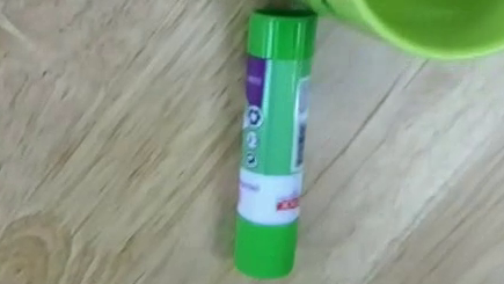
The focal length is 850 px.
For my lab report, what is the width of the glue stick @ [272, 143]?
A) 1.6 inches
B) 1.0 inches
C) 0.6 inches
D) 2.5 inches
B
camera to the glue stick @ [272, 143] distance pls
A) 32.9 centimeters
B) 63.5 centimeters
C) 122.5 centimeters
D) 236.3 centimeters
A
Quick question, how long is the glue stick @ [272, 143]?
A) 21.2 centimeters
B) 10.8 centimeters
B
